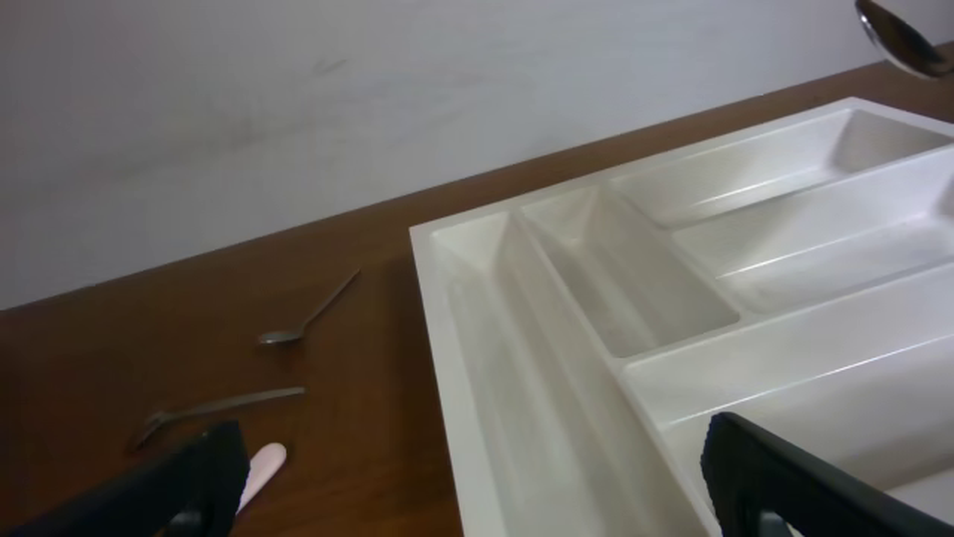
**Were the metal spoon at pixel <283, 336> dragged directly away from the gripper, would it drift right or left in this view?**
left

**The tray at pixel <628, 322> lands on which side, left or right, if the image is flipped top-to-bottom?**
right

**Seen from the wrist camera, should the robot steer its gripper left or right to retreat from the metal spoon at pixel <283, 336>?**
right

